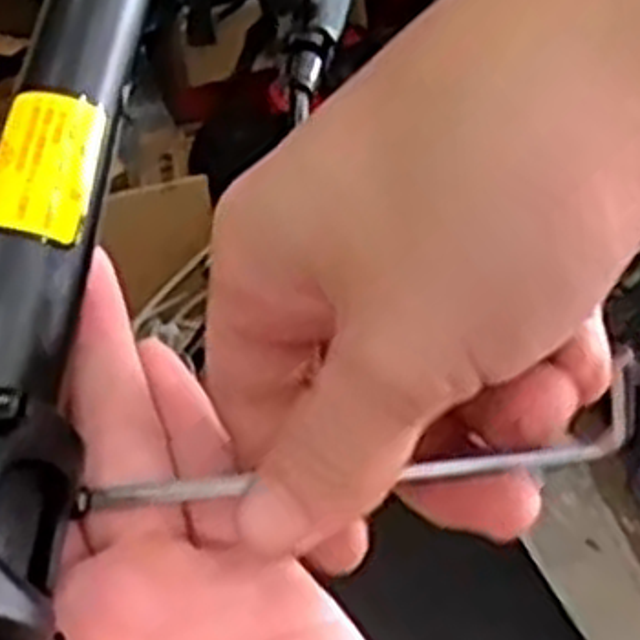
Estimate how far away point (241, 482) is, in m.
0.231
